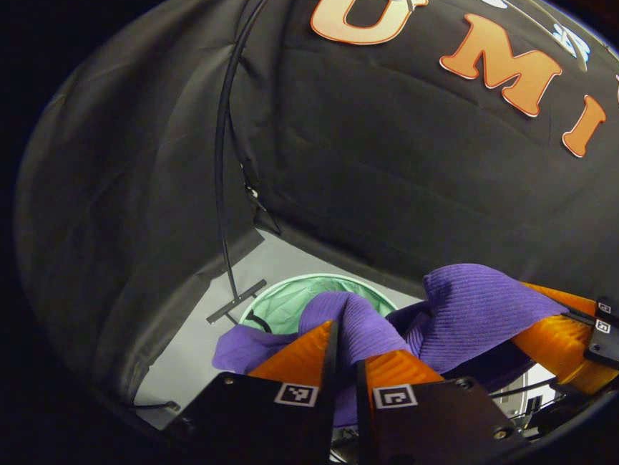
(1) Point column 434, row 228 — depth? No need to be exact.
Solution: Around 27 in.
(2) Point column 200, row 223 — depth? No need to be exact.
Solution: Around 30 in.
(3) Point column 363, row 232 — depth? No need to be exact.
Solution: Around 33 in.
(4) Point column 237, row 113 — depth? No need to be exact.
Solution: Around 27 in.
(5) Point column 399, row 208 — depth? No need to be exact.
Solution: Around 28 in.
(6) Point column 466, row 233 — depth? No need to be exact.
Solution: Around 26 in.
